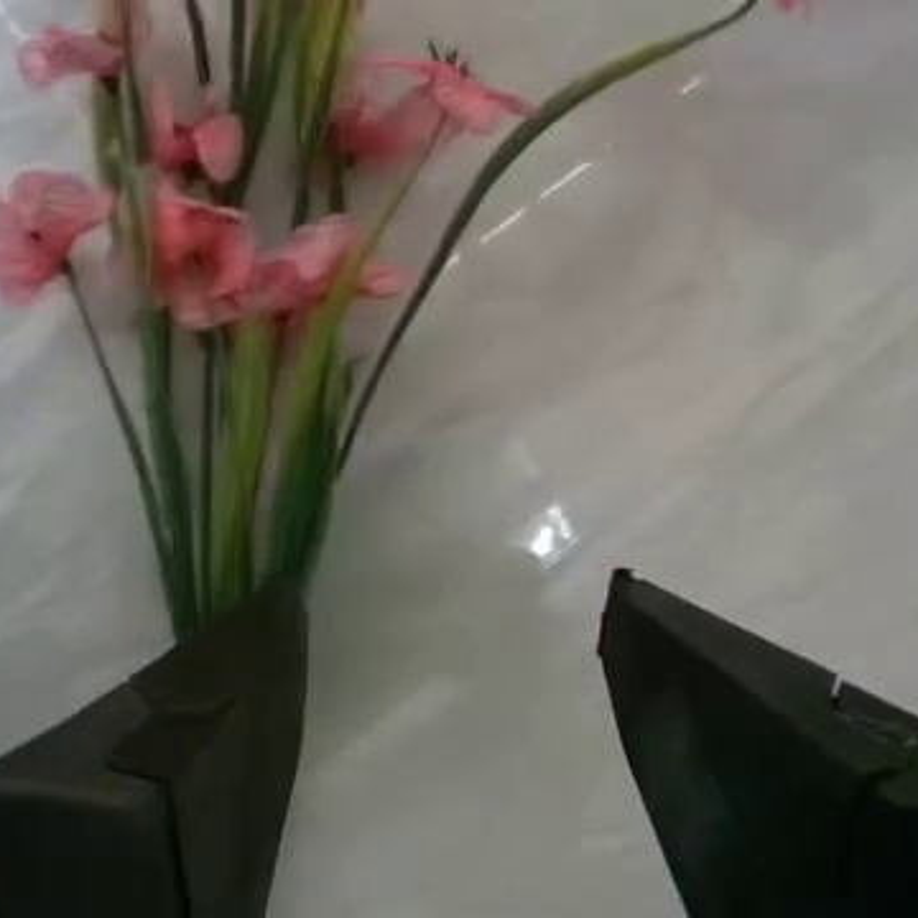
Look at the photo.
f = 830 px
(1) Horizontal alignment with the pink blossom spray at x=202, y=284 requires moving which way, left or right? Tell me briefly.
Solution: Pretty sure it's left.
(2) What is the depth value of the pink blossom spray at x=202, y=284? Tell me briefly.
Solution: Roughly 0.194 metres.
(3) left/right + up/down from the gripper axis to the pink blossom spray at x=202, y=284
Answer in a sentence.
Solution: It's 0.053 metres left and 0.030 metres up in the gripper's frame.
